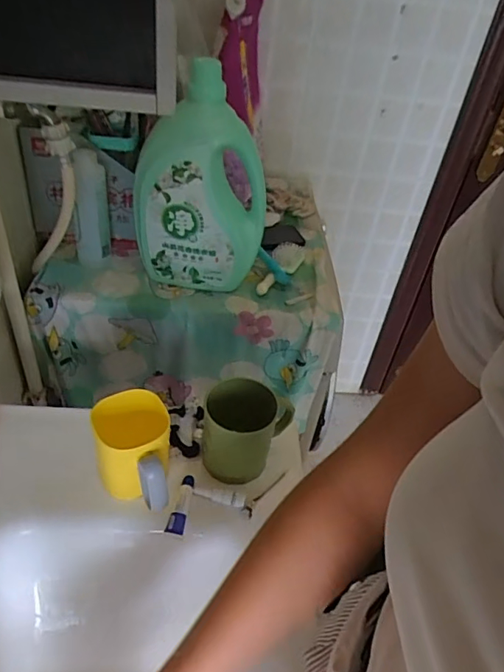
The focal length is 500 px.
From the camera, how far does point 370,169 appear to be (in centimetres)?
134.1

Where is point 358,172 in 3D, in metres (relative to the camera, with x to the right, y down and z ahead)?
(0.286, -0.441, 1.345)

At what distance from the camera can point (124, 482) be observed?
1.815 feet

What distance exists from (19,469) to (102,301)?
1.191 feet

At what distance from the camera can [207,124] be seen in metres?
0.748

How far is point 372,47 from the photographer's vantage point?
1110mm

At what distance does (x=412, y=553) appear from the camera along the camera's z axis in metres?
0.208

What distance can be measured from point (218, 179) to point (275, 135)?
45.9 cm

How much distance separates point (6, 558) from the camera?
1.769 feet

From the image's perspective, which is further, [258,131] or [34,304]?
[258,131]

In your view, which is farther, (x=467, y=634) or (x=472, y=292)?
(x=472, y=292)

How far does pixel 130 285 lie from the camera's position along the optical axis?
0.933 meters

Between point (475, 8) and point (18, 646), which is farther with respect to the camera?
point (475, 8)

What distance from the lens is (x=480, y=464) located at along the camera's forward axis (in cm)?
19.7

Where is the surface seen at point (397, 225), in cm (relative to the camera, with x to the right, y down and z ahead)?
(42.2, -32.2, 145.2)

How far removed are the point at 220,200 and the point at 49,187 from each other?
353 mm

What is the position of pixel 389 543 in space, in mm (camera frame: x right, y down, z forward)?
(63, 95, 229)

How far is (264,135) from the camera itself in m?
1.163

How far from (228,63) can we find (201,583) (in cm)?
81.4

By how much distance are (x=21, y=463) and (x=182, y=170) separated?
47.9cm

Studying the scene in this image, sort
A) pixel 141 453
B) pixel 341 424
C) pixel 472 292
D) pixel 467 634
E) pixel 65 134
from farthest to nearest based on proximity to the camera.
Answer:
pixel 341 424 > pixel 65 134 > pixel 141 453 > pixel 472 292 > pixel 467 634

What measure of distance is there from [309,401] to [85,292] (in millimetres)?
491

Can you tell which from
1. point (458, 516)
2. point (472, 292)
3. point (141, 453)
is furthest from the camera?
point (141, 453)
